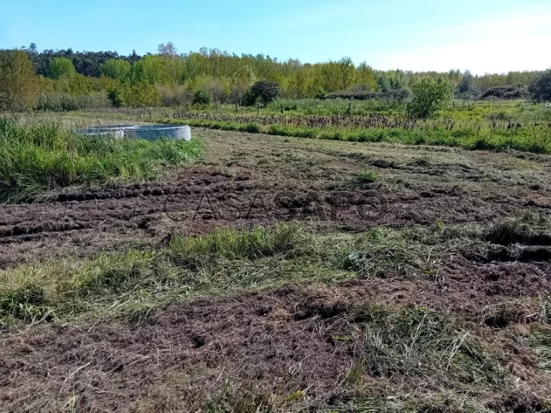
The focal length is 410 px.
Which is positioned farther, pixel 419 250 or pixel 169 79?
pixel 169 79

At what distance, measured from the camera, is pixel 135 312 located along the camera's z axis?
360 centimetres

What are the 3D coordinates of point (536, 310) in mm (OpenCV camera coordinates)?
(2260, 899, 3574)

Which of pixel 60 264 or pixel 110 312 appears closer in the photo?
pixel 110 312

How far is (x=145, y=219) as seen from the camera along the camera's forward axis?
6.50m

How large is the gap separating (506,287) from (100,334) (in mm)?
3703

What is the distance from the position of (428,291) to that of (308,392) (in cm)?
181

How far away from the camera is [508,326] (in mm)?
3346

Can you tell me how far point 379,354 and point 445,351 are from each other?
48 centimetres

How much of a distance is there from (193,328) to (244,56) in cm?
7809

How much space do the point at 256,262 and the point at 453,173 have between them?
6531mm

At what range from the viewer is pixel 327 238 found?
17.7 feet

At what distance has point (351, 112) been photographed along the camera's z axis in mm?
29578

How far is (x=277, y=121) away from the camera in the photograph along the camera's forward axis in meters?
22.5

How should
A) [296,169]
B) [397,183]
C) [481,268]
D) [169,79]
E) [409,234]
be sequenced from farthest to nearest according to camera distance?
[169,79], [296,169], [397,183], [409,234], [481,268]

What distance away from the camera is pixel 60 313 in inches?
146

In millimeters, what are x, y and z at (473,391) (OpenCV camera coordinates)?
(1246, 1164, 2596)

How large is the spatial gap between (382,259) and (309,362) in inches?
77.1

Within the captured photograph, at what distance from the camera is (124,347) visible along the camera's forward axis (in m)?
3.13

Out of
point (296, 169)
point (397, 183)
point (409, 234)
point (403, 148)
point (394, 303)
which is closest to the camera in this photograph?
point (394, 303)

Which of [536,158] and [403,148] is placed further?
[403,148]

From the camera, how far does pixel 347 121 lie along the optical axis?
784 inches

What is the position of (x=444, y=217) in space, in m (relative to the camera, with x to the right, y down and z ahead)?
(2.56, 0.17, 6.26)
